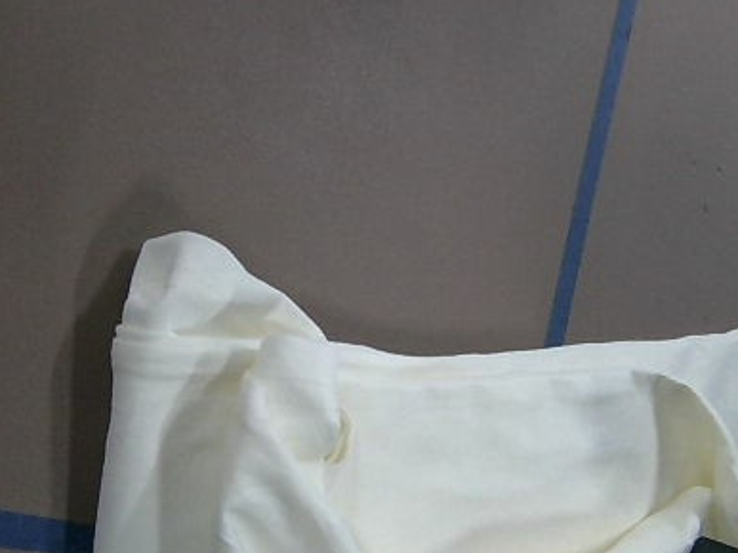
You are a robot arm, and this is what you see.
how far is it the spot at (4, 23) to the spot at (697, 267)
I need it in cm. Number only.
30.0
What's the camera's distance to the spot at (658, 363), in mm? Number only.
380
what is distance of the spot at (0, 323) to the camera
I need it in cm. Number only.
23.9
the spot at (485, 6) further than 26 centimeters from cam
Yes
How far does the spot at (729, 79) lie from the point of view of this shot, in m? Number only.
0.416
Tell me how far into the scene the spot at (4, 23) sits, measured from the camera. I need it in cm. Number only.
24.2
